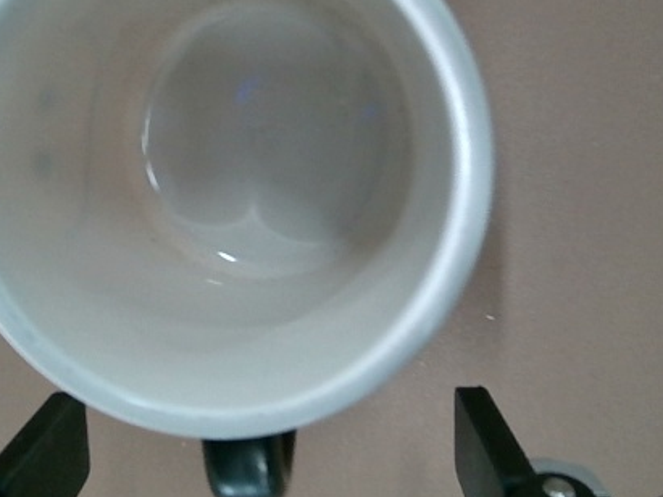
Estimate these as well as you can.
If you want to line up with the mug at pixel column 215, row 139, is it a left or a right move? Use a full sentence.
Compared with the jaws, the mug at pixel column 215, row 139 is off to the left.
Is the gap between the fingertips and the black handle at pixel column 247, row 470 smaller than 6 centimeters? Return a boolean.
true
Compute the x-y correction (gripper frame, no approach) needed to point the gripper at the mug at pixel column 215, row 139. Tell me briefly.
Move the gripper 1.9 centimeters left and 6.6 centimeters up.
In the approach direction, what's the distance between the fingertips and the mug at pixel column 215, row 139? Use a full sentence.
Measured along the approach axis, the fingertips are short of the mug at pixel column 215, row 139 by 3.6 centimeters.
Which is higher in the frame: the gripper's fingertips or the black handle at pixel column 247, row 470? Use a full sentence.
The gripper's fingertips are higher in the frame.
